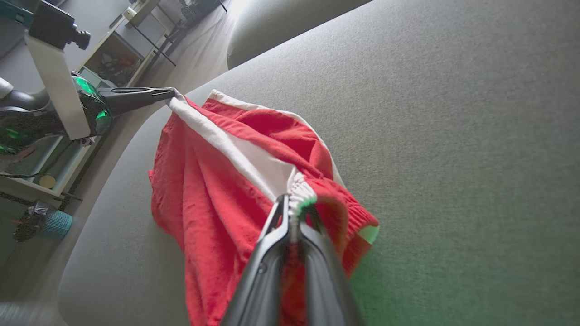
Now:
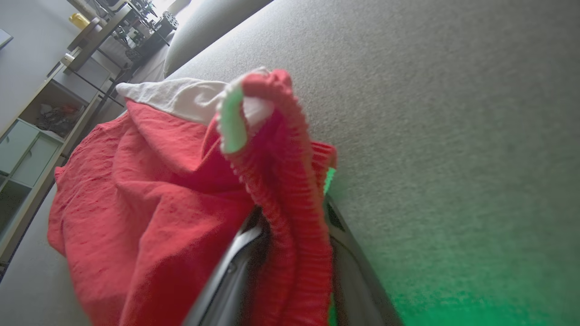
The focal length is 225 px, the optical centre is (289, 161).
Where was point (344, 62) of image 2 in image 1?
[391, 124]
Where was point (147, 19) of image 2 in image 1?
out of view
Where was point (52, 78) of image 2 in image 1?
[115, 30]
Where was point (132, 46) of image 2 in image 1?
[188, 3]
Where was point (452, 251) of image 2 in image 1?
[425, 273]
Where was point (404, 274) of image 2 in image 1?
[395, 278]
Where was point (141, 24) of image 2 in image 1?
out of view
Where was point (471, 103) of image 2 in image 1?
[464, 189]
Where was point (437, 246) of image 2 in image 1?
[418, 268]
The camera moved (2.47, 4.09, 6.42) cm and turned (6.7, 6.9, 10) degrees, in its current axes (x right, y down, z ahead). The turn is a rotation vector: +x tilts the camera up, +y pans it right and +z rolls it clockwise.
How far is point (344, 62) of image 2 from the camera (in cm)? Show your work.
Same point in image 1: (391, 124)
Lens distortion: small
Without the rotation = (391, 124) rotated by (-6.7, -6.9, -10) degrees = (354, 138)
Disparity in y = 138 − 62 = 76 px
Pixels from centre = 138 − 161 = -23 px
Depth = (focal length × move down − pixels from centre × move ahead) ÷ disparity = (225 × 4.09 − (-23) × 6.42) ÷ 76 = (920.25 − (-147.66)) ÷ 76 = 1067.91 ÷ 76 = 14.1 cm
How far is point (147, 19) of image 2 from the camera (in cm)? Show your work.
Same point in image 1: out of view, so can't triangulate
Depth ≈ 218.4 cm
